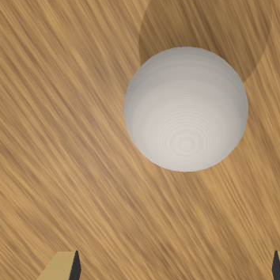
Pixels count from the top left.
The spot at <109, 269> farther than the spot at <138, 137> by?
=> around 5.6 inches
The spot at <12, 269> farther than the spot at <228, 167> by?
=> around 2.9 inches
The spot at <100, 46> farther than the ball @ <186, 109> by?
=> around 2.1 inches
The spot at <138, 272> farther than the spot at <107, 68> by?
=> around 3.9 inches
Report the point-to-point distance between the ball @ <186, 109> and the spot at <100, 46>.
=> around 3.1 inches
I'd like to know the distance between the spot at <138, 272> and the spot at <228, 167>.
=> around 5.0 inches
